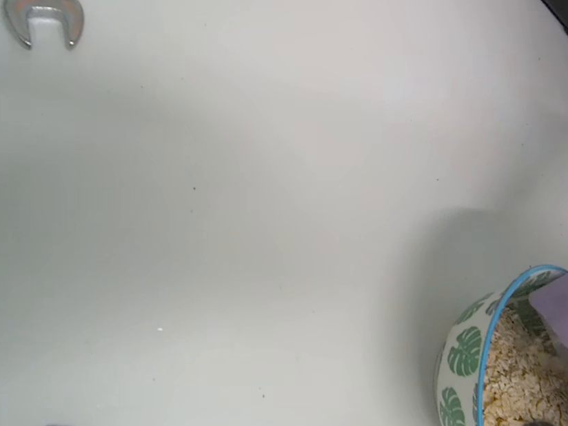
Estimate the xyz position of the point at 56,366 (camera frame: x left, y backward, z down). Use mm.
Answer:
(79, -167, 49)

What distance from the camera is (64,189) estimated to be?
17.3 centimetres

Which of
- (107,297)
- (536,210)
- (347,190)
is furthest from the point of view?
(536,210)

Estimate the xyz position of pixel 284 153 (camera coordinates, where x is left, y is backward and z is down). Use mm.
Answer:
(0, -224, -28)

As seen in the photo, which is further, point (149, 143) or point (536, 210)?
point (536, 210)

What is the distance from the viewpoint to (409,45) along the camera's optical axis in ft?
0.916

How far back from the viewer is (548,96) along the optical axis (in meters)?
0.355

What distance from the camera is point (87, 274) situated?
175 millimetres

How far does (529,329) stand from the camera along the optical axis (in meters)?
0.249

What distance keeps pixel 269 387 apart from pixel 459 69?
8.81 inches

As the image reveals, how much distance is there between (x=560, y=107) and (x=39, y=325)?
384mm

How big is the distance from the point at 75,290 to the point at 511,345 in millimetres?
211

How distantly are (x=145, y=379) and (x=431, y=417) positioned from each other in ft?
0.512

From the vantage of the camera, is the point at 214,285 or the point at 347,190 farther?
the point at 347,190

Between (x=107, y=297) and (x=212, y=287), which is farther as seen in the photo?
(x=212, y=287)

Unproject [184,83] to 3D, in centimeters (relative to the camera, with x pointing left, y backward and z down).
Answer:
(4.4, -20.2, -5.4)

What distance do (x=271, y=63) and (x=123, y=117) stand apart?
0.078m

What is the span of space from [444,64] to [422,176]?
0.255ft

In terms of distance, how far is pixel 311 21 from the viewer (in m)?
0.242

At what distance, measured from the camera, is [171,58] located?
0.654 ft

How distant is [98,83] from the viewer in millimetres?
183

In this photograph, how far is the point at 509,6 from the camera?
34.1cm

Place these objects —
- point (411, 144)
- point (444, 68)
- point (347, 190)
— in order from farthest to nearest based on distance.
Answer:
1. point (444, 68)
2. point (411, 144)
3. point (347, 190)
